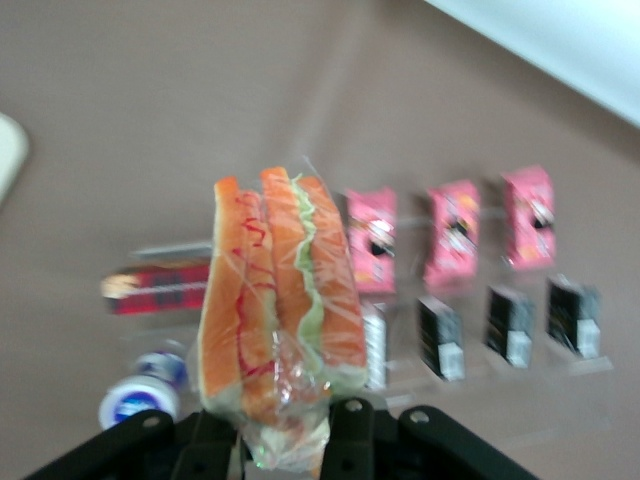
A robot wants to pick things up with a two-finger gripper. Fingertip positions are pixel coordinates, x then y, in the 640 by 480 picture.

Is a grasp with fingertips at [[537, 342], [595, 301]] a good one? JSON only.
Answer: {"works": true}

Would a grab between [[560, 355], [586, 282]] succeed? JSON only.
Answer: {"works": true}

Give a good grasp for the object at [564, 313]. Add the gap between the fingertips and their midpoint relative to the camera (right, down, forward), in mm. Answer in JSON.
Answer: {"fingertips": [[554, 353], [579, 280]], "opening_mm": 90, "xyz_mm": [281, 89, 443]}

